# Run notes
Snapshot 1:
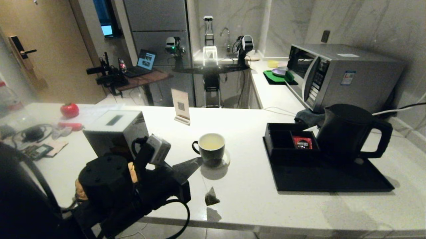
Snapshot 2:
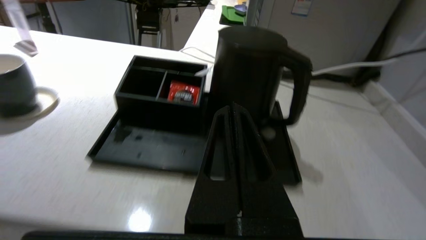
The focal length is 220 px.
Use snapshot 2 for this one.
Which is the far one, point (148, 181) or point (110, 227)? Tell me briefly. Point (148, 181) is deeper.
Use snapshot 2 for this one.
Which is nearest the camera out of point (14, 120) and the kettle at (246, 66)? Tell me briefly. The closer one is the kettle at (246, 66).
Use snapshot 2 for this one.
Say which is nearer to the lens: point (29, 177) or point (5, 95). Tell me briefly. The closer one is point (29, 177).
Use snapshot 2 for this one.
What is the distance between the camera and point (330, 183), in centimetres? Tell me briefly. Depth: 36 centimetres.
